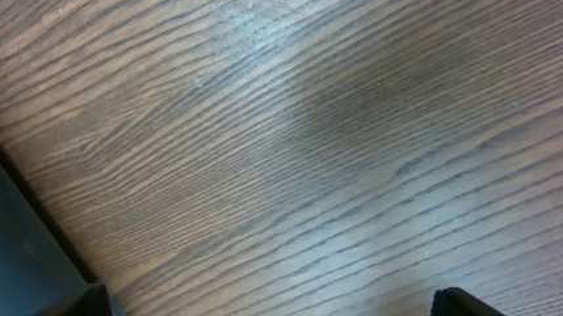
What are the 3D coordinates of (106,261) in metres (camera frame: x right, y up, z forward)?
(-0.123, -0.073, 0.295)

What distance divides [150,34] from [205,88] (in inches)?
1.65

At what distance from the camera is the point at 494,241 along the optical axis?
0.831 ft

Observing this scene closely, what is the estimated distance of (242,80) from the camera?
0.772 feet

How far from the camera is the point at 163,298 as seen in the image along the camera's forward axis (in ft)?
0.99

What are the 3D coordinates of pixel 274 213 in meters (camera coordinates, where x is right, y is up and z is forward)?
(-0.004, -0.034, 0.264)

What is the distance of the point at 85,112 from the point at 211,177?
8.6 cm

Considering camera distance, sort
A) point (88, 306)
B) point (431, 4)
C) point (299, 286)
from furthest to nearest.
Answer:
point (299, 286) → point (431, 4) → point (88, 306)

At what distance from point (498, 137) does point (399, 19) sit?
0.08 metres

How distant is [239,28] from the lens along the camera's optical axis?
0.737ft

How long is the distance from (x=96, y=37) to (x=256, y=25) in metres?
0.09

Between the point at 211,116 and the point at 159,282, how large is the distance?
0.430 feet

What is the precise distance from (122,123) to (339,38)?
0.447 ft

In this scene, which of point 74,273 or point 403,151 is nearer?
point 403,151

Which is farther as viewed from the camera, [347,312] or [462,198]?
[347,312]

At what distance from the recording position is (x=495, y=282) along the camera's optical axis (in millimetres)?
263

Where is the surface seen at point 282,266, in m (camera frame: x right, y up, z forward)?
(0.001, -0.071, 0.278)

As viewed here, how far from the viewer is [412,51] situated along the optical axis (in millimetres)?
219

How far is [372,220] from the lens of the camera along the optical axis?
25.8 centimetres

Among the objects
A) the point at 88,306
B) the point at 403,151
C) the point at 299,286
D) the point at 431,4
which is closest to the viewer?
the point at 88,306

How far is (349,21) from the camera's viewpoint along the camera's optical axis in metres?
0.22

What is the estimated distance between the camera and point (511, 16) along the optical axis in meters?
0.21
